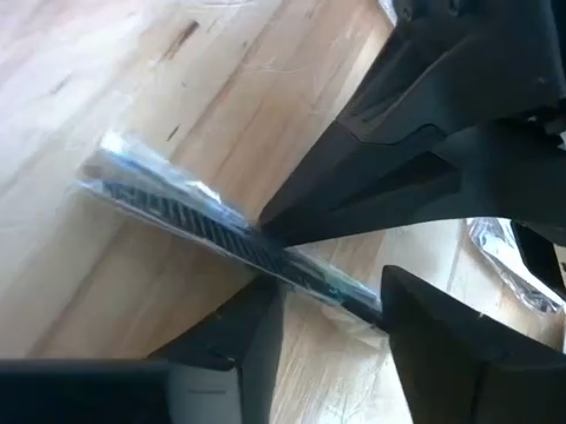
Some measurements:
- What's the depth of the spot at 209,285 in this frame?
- 9.3 centimeters
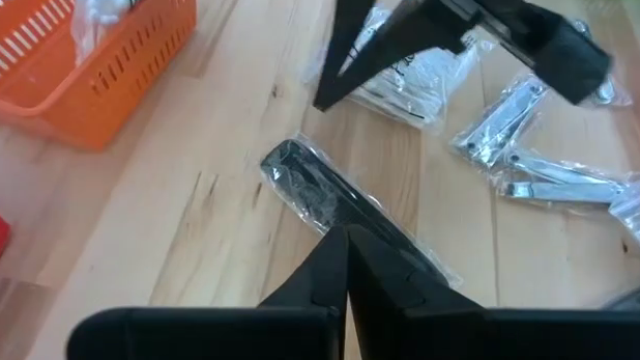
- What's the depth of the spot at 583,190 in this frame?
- 20.2 centimeters
